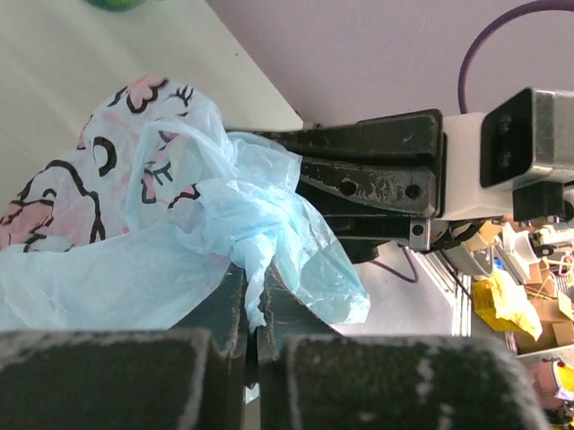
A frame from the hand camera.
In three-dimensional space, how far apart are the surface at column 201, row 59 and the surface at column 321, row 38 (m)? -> It's about 0.235m.
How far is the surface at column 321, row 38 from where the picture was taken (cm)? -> Depth: 69.5cm.
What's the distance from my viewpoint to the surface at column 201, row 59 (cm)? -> Looks like 58.5cm.
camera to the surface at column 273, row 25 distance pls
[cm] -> I'd estimate 70.6cm.
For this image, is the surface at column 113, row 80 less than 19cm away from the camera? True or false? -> False.
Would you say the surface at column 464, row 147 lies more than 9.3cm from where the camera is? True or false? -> True.
